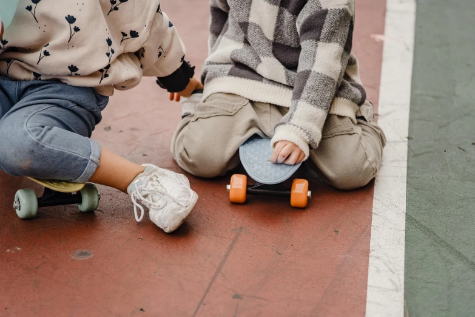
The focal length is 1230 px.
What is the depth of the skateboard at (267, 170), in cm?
256.4
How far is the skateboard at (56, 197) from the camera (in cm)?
250.7
